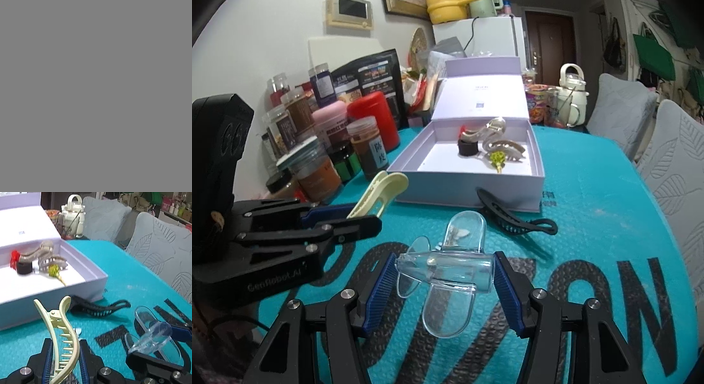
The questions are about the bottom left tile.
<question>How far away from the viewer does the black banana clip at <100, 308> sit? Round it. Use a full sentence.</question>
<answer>Looking through the camera, the black banana clip at <100, 308> is about 11 inches away.</answer>
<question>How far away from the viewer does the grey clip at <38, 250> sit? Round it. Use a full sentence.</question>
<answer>Looking through the camera, the grey clip at <38, 250> is about 13 inches away.</answer>
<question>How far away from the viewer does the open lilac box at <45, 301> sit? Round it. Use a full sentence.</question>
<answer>Looking through the camera, the open lilac box at <45, 301> is about 9 inches away.</answer>
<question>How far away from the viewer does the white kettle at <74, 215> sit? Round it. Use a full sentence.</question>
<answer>Looking through the camera, the white kettle at <74, 215> is about 22 inches away.</answer>
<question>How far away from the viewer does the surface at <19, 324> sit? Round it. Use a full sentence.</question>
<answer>Looking through the camera, the surface at <19, 324> is about 9 inches away.</answer>
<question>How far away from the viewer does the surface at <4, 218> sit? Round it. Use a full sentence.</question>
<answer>Looking through the camera, the surface at <4, 218> is about 15 inches away.</answer>
